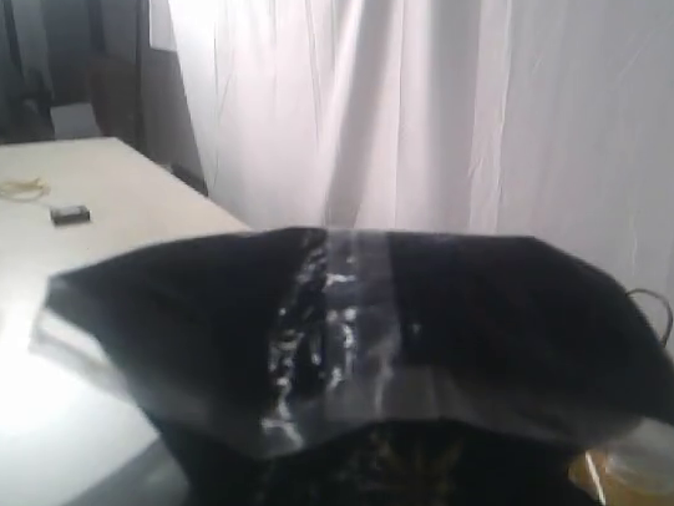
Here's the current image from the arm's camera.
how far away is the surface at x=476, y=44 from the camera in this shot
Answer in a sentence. The distance from the camera to the surface at x=476, y=44 is 0.94 meters.
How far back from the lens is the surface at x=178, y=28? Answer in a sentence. Relative to the camera, the surface at x=178, y=28 sits at a depth of 2.03 meters.
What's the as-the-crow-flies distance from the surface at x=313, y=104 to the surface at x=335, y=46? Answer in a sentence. The surface at x=313, y=104 and the surface at x=335, y=46 sit about 0.17 meters from each other.
